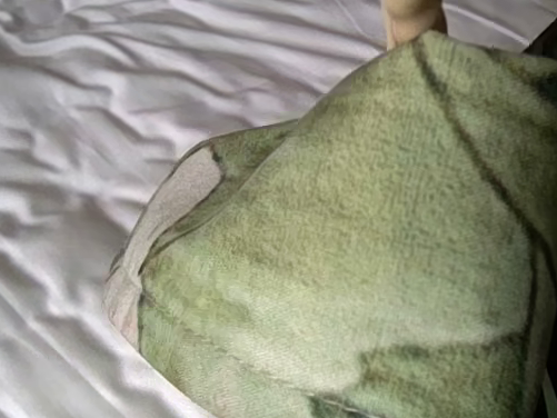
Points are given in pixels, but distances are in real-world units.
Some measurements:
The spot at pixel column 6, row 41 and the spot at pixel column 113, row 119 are 4.4 inches apart.
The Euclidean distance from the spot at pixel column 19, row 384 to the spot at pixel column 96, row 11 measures 12.4 inches.
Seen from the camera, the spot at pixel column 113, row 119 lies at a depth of 20.8 inches.
